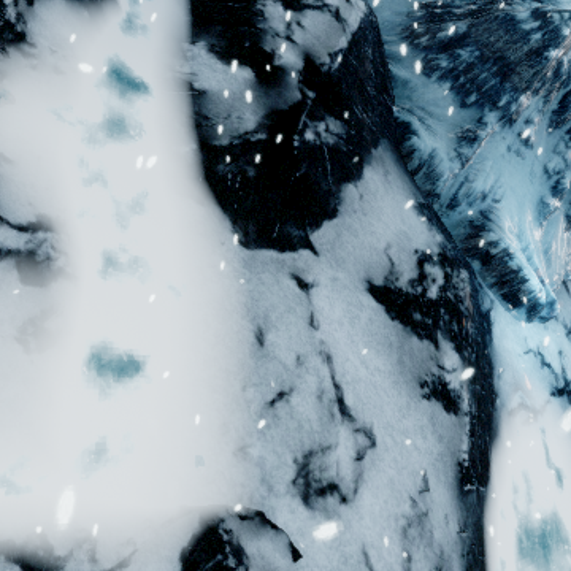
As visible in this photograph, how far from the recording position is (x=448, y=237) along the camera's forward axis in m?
8.51

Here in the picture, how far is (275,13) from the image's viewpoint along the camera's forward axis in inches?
262

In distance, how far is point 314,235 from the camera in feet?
20.3

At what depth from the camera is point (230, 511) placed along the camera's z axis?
4.74m

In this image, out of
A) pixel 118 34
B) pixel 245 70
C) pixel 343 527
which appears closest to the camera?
pixel 343 527

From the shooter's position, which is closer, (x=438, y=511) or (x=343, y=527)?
(x=343, y=527)

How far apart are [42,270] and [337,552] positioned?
3.62 metres

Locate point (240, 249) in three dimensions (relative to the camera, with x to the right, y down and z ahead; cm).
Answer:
(-48, -44, 570)

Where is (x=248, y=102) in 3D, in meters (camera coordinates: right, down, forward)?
(-0.46, -2.31, 6.10)

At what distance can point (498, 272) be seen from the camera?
9463 millimetres

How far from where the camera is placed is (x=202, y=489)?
15.6 ft

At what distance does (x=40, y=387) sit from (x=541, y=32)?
10.3 meters

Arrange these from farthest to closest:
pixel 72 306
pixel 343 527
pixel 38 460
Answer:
pixel 343 527 → pixel 72 306 → pixel 38 460

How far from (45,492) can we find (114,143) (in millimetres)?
3245

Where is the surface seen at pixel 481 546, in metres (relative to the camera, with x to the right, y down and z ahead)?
(2.51, 3.22, 6.86)

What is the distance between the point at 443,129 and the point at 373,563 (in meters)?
7.37

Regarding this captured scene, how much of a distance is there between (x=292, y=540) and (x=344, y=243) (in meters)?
3.25

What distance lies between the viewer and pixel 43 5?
494 cm

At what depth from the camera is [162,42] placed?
6.11 meters

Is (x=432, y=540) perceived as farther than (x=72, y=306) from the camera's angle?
Yes

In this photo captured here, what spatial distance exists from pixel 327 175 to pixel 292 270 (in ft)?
4.77

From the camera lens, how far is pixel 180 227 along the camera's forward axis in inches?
215
